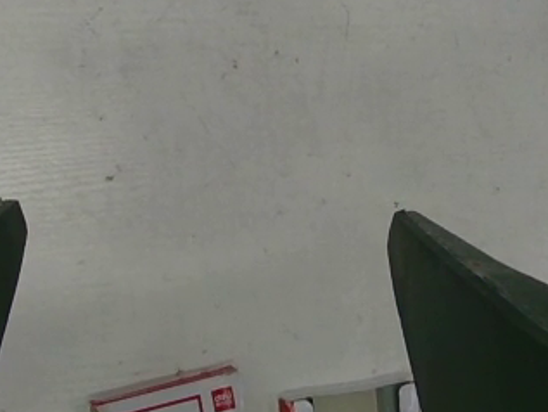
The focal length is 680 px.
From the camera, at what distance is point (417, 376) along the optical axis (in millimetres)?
132

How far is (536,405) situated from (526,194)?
332 millimetres

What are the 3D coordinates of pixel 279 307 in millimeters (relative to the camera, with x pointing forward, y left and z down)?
(340, -2, 49)

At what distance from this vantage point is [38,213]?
0.303m

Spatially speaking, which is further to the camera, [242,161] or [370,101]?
[370,101]

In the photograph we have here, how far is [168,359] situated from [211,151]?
10.0 centimetres

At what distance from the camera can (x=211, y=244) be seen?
33.0 centimetres

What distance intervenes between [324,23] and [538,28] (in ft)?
0.456

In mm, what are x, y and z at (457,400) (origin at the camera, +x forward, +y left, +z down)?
(110, -28, 30)

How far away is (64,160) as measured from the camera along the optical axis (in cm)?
30.8

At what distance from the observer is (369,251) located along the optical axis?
358mm

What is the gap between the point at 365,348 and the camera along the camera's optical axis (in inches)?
13.95

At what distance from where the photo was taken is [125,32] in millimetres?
321

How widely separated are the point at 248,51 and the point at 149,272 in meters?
0.121

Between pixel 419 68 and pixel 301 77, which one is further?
pixel 419 68

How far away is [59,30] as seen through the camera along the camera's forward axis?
0.310m

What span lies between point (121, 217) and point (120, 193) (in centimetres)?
1.1

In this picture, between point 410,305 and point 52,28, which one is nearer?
point 410,305

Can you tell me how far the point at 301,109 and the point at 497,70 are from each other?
125mm

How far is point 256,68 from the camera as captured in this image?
0.343 m

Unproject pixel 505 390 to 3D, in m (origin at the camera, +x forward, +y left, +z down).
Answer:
(0.091, -0.029, 0.023)

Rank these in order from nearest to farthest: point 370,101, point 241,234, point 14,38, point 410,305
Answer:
1. point 410,305
2. point 14,38
3. point 241,234
4. point 370,101

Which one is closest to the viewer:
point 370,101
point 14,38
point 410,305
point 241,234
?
point 410,305
